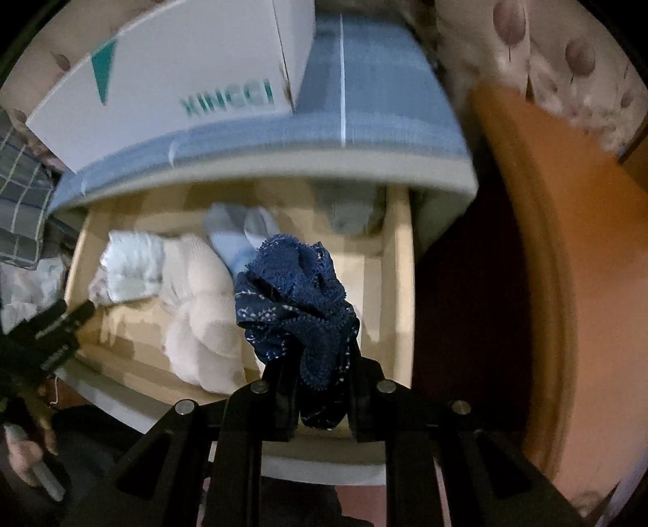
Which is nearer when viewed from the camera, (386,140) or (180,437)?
(180,437)

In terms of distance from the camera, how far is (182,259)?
0.26 meters

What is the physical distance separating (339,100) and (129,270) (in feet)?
1.08

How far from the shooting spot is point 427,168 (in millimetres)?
172

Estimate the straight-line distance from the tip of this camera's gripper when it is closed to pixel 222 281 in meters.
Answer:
0.17

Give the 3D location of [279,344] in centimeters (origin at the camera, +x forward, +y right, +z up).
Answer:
(10.2, -1.8, -2.9)

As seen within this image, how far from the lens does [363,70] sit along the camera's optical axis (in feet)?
0.70

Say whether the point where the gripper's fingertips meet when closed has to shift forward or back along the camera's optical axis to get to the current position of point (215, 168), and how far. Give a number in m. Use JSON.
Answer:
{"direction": "forward", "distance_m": 0.052}

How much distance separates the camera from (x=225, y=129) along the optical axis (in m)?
0.18

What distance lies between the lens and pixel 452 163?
17.2 cm

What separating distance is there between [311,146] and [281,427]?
18.6 centimetres

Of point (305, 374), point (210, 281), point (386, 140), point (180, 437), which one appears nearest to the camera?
point (180, 437)

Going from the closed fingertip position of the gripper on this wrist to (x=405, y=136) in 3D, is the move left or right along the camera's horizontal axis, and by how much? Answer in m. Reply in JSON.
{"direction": "right", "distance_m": 0.067}

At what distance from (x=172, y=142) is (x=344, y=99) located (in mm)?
169

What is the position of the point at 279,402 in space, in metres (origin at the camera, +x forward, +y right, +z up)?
(0.075, -0.014, -0.042)

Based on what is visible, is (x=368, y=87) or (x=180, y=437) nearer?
(x=180, y=437)

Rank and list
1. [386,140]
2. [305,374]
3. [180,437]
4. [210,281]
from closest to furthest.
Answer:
[180,437] → [305,374] → [386,140] → [210,281]

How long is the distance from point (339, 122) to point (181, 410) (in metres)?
0.22

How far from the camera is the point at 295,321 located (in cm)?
9.5

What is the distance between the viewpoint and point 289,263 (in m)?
0.10

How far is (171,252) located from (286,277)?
24.3 cm

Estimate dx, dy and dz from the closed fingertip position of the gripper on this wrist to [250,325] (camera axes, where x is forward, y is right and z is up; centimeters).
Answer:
(-3.0, -3.1, 1.6)

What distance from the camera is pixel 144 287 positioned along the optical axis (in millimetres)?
269

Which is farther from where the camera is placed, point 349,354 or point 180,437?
point 349,354

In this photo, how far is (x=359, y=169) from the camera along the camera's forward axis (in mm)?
174

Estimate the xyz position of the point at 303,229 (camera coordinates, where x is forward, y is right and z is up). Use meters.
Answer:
(0.318, -0.025, 0.059)

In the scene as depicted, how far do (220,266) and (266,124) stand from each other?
6.31 inches
